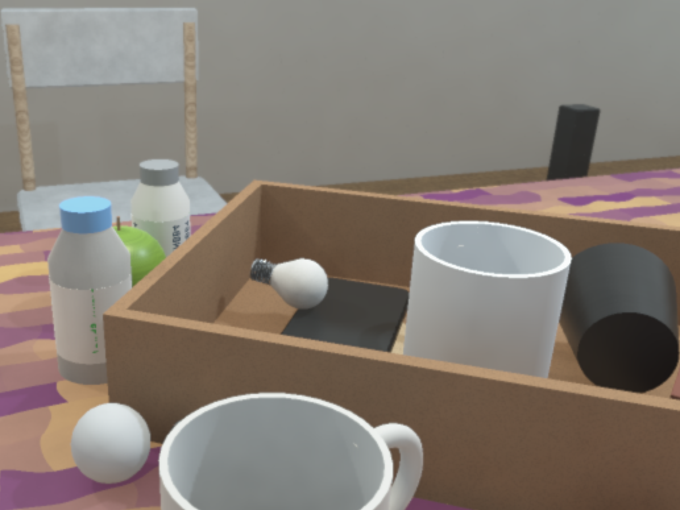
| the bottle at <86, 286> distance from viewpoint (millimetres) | 437 |
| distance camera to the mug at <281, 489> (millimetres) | 341 |
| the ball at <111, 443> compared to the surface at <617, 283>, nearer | ball at <111, 443> |
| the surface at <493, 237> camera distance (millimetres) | 482 |
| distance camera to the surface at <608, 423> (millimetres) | 353 |
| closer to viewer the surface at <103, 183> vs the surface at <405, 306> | surface at <405, 306> |
